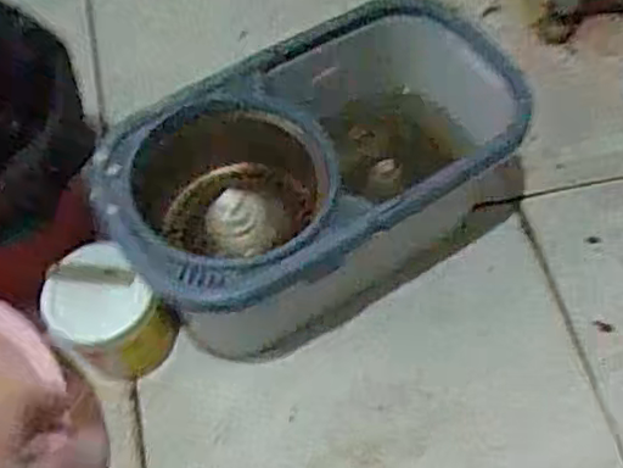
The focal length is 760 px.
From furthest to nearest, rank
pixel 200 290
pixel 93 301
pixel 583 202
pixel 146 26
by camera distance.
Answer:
pixel 146 26, pixel 583 202, pixel 93 301, pixel 200 290

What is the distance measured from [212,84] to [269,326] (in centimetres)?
26.7

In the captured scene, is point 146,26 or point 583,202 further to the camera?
point 146,26

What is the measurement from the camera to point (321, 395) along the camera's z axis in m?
0.832

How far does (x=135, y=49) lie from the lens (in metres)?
1.109

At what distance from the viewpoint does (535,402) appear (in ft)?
2.698

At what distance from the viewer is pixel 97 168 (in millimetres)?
735

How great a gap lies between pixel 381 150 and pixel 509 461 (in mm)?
382

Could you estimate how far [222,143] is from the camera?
820 millimetres

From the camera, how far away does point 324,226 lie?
2.382 feet

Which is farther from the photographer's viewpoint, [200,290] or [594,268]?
[594,268]

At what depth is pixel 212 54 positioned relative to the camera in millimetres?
1126

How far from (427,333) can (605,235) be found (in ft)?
0.875

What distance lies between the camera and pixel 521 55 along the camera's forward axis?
3.556 ft

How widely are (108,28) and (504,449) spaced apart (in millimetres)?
786

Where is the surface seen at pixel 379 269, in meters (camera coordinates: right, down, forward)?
(0.080, 0.043, 0.900)

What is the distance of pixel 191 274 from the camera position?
27.17 inches

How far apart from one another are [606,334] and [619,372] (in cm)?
4.6

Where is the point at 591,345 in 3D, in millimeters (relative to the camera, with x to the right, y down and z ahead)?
(323, 128, 867)

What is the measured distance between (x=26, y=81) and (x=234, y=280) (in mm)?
302

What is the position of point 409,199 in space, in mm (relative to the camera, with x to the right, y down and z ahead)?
(95, -34, 740)

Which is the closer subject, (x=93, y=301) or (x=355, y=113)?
(x=93, y=301)

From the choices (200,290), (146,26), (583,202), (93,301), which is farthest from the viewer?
(146,26)
